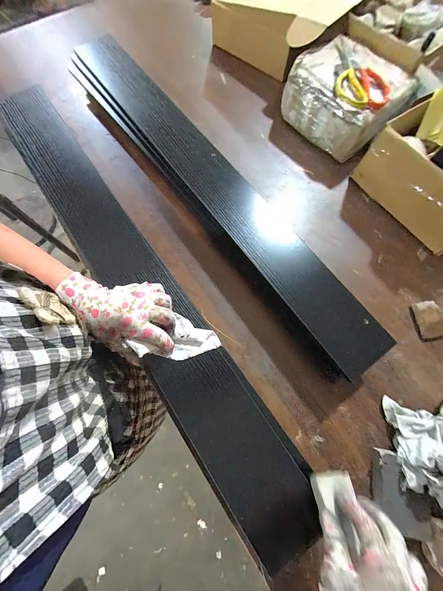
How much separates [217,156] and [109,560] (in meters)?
1.54

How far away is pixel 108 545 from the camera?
0.97 metres

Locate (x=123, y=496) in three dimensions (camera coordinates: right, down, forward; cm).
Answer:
(-43.2, 88.1, 100.5)

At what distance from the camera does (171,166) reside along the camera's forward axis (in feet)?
1.50

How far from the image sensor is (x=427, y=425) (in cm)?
35.2

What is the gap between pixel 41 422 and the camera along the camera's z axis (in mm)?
181

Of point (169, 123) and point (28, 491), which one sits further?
point (169, 123)

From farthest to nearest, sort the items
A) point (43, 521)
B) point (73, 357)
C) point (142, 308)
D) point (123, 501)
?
1. point (123, 501)
2. point (142, 308)
3. point (73, 357)
4. point (43, 521)

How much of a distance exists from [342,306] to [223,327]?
20.7 centimetres

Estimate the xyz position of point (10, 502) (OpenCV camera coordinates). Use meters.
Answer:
(-0.134, 0.132, 0.146)

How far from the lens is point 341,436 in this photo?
0.38 meters

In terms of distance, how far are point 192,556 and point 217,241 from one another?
1335 mm

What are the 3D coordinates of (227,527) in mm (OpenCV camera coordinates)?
(24, 994, 981)

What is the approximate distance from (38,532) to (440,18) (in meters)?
1.01

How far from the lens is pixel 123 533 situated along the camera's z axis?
3.224 ft

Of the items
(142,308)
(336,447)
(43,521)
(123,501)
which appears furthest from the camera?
(123,501)

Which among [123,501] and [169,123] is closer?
[169,123]

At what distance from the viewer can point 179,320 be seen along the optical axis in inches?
13.57

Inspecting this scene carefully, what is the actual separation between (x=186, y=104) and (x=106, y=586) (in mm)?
1776

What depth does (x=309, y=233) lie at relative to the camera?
482mm

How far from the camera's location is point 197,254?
48.1 centimetres

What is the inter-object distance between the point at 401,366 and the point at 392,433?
0.368ft
